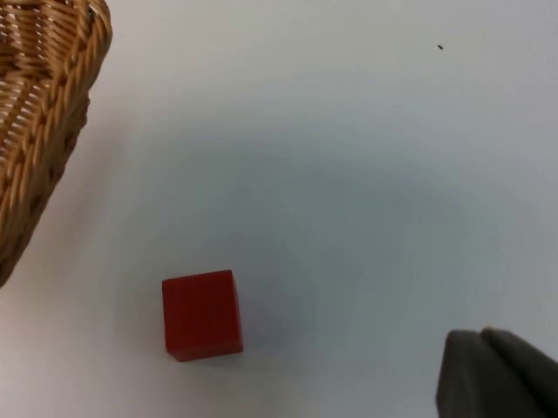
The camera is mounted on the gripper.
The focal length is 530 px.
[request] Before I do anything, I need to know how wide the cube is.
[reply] 2.0 inches.
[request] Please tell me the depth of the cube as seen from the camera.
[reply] 14.1 inches.
